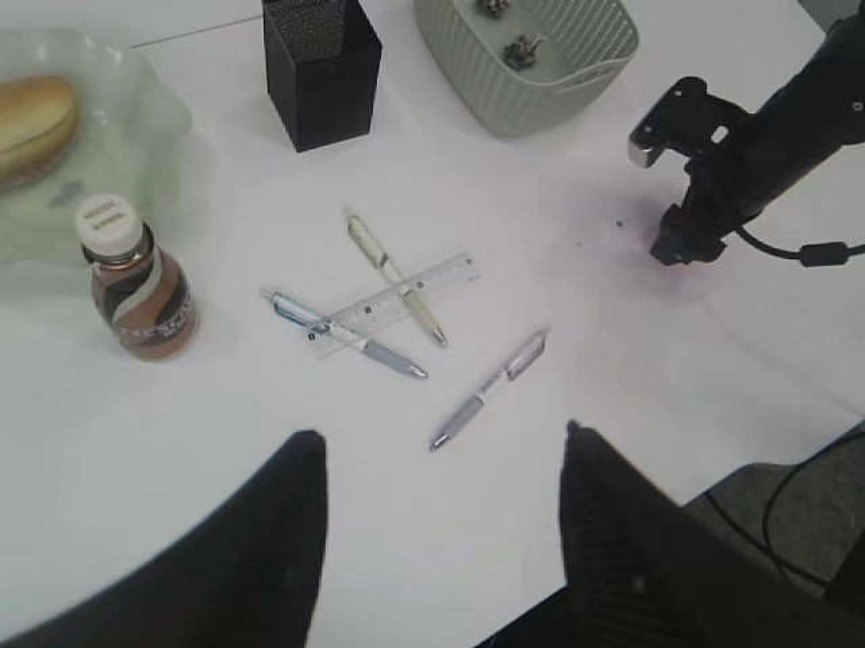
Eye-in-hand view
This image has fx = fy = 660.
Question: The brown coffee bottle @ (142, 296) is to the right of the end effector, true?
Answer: No

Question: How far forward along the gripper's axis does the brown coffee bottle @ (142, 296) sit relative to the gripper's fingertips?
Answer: 0.279m

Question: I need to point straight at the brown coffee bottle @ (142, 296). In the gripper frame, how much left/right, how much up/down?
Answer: 0.182m left, then 0.071m down

